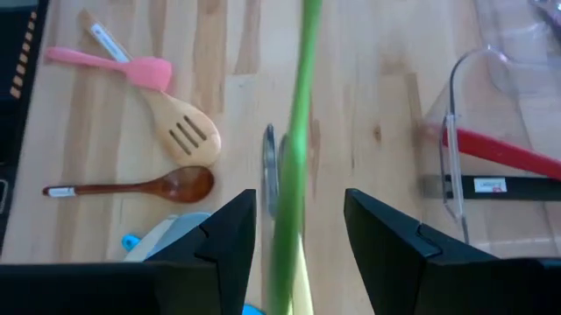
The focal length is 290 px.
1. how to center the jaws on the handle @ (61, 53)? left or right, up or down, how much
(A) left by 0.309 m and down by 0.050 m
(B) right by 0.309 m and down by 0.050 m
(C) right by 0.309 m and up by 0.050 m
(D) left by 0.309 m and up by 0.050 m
D
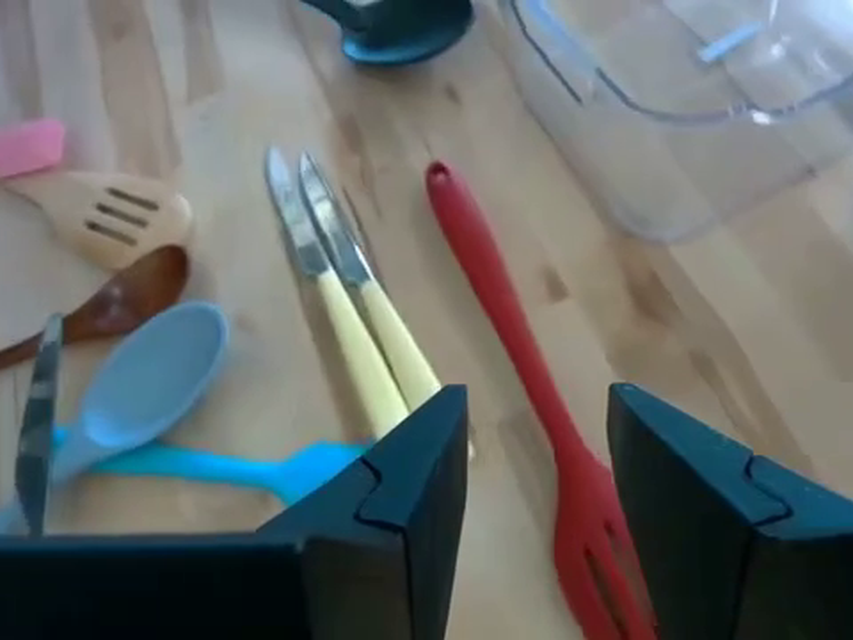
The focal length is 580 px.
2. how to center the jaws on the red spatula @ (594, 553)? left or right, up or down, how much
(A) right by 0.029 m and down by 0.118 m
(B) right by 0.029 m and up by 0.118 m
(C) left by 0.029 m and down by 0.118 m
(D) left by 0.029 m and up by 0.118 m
A
